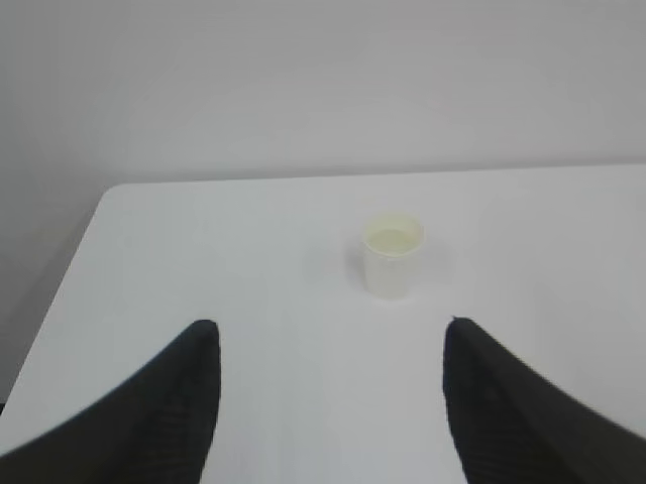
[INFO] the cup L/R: Right
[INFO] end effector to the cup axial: 15.7 inches
